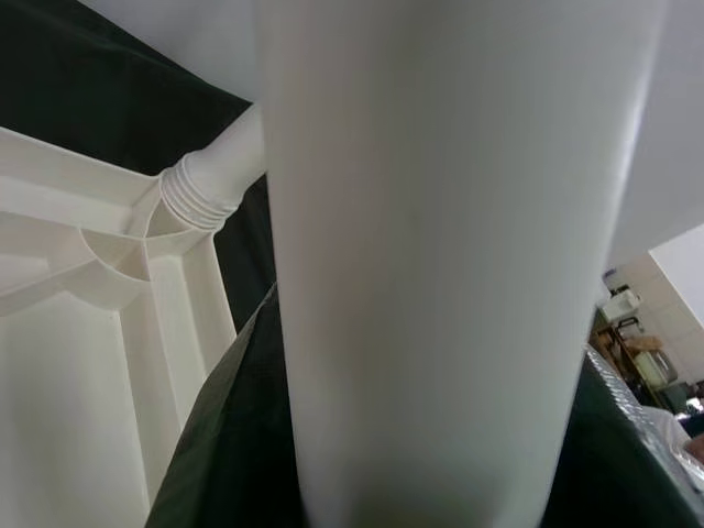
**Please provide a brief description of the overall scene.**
A smooth white cylinder dominates the centre of the view, and a ribbed, moulded white plastic structure with a tubular piece at its corner lies to the left. Dark green or black material is visible behind and beneath them. At the far right, assorted items can be seen in the background near a pale tiled wall.

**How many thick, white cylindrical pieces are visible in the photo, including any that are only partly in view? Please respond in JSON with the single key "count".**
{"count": 2}

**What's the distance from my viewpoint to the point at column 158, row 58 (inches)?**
21.6 inches

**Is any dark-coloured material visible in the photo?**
Yes, dark green or black material is visible.

